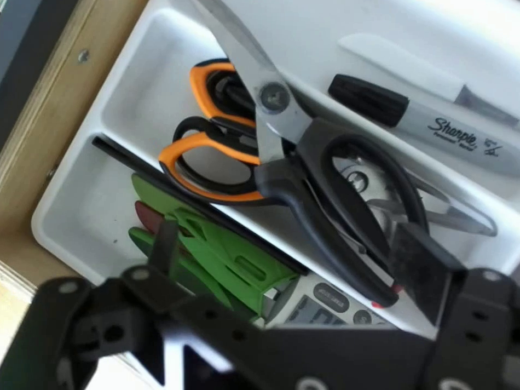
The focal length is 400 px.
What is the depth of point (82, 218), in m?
0.313
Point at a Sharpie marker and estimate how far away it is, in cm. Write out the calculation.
Position in the image: (383, 105)
Endpoints: (425, 142), (438, 111)
Size in the image = √((438 − 425)² + (142 − 111)²) = 34 px
True size ≈ 2.2 cm
Distance from the camera = focal length × true size ÷ size in the image = 400 × 2.2 ÷ 34 = 25.9 cm
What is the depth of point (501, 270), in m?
0.259
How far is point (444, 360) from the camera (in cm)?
7.6
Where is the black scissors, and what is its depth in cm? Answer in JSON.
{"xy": [299, 179], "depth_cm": 22.7}
